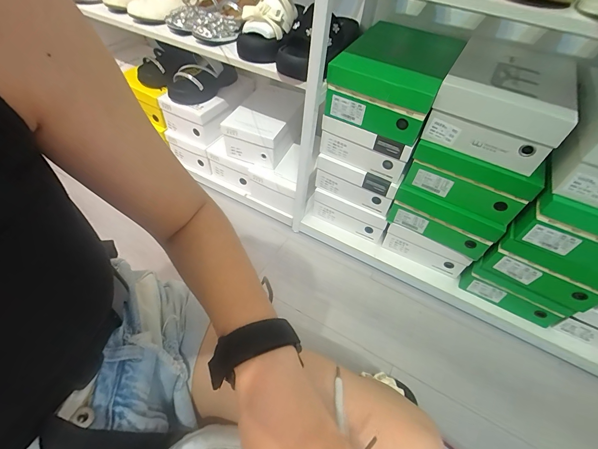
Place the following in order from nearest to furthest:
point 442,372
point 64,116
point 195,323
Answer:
point 64,116 → point 195,323 → point 442,372

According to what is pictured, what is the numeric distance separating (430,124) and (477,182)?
0.156 meters

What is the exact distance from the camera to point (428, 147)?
0.654 meters

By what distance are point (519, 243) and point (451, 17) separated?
502 mm

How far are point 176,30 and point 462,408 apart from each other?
110.5 cm

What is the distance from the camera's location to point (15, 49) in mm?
135

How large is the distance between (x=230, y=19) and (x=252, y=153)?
1.061 feet

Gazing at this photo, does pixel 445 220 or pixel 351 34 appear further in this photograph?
pixel 351 34

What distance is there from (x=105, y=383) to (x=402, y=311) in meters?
0.728

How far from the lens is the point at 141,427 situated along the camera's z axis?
261mm

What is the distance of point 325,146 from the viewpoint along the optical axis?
2.555ft

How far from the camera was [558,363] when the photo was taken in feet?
2.460

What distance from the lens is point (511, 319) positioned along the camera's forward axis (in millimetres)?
786

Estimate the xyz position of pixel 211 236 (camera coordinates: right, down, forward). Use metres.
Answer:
(-0.078, 0.010, 0.274)

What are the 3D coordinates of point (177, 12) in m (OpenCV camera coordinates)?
(-0.291, -0.507, 0.734)

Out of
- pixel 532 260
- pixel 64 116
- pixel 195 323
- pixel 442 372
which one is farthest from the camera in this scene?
pixel 442 372

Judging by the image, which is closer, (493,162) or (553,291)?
(493,162)

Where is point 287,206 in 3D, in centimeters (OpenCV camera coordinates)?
(-3.5, -5.5, 92.1)

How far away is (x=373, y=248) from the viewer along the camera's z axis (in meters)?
0.893

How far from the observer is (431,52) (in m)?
0.790

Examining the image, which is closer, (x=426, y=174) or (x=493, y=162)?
(x=493, y=162)

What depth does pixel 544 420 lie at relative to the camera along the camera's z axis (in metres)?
0.683

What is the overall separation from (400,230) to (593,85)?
1.579 feet
